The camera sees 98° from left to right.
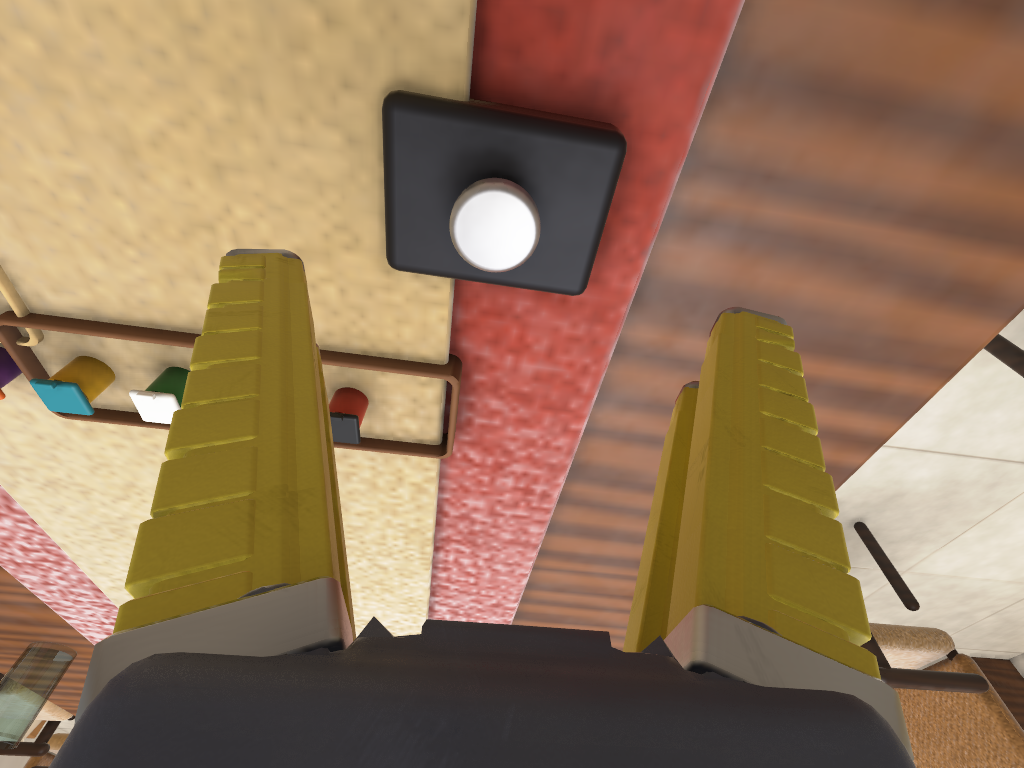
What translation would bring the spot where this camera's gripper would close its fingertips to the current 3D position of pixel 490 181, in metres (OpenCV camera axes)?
(-0.009, -0.076, 0.055)

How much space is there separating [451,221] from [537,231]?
0.041 m

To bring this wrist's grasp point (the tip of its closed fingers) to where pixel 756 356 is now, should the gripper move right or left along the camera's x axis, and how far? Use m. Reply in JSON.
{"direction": "right", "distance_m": 0.063}

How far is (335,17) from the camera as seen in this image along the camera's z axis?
0.627ft

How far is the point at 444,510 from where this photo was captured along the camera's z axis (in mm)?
451

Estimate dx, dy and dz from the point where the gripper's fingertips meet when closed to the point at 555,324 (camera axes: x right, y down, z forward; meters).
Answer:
(0.030, -0.026, 0.161)

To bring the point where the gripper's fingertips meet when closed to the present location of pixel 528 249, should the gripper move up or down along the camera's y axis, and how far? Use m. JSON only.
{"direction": "up", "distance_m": 0.050}

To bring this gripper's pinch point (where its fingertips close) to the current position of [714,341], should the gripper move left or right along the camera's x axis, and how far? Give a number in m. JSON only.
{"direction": "right", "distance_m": 0.057}

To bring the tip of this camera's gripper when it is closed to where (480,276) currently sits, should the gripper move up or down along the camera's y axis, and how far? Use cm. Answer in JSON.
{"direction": "up", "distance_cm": 4.7}

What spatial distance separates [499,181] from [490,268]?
41 mm

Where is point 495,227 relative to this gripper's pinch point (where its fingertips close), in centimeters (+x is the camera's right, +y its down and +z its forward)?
(-0.7, -5.9, 6.4)

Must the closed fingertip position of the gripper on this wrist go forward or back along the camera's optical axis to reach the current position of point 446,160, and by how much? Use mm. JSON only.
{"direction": "forward", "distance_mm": 71}

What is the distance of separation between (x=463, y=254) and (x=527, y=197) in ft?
0.134

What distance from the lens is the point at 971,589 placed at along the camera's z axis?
2.249m

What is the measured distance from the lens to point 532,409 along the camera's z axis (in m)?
0.359

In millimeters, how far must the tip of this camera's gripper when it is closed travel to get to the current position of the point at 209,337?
83

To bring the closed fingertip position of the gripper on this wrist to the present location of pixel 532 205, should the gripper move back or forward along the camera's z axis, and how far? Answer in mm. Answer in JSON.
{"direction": "forward", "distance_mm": 59}

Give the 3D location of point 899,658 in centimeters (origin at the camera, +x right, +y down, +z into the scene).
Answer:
(132.5, 93.9, 152.0)

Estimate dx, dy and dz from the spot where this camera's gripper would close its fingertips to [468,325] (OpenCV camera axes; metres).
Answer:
(-0.030, -0.025, 0.162)

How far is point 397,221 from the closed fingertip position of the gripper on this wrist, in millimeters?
130
